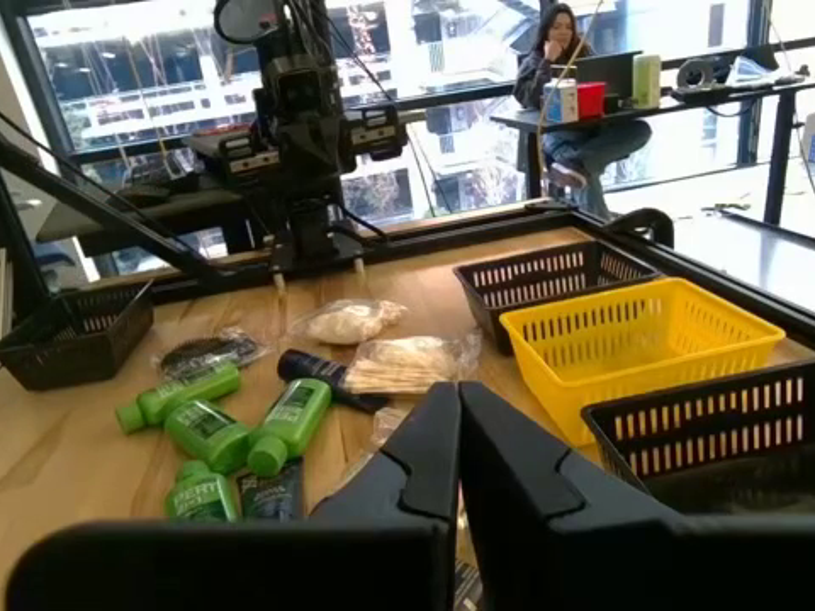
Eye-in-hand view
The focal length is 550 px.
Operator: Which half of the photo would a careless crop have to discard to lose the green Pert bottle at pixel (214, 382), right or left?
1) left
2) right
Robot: 1
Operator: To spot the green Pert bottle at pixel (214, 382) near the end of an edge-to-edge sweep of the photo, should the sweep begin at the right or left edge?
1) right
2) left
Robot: 1
